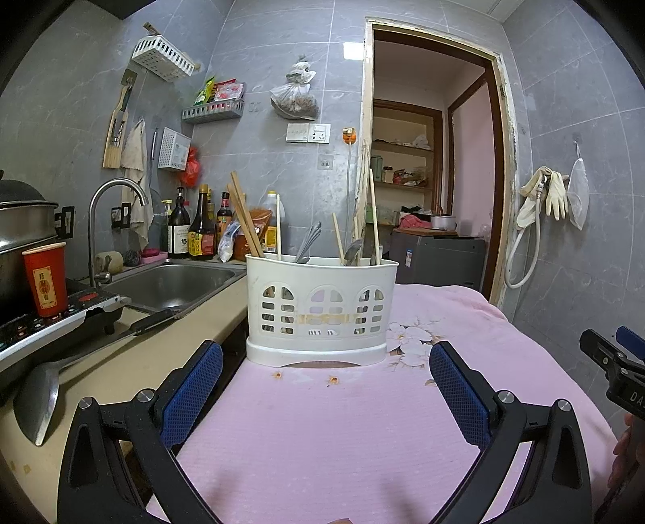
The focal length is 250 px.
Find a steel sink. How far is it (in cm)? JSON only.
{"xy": [169, 282], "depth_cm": 70.8}
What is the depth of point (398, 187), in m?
2.122
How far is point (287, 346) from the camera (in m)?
0.277
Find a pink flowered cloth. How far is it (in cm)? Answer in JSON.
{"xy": [323, 435], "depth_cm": 17.8}
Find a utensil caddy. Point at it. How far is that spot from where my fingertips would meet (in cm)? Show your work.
Where the fingertips would meet: at (323, 336), depth ≈ 13.1 cm
Utensil caddy: at (321, 310), depth ≈ 27.1 cm
Forward = object depth − fingertip depth = 27.1 − 13.1 = 14.0 cm
Right of the fingertips ≈ -0.2 cm
Down from the fingertips ≈ 0.8 cm
Straight-line distance = √(forward² + right² + down²) = √(14.0² + (-0.2)² + 0.8²) = 14.0 cm
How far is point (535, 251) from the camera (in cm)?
79.7
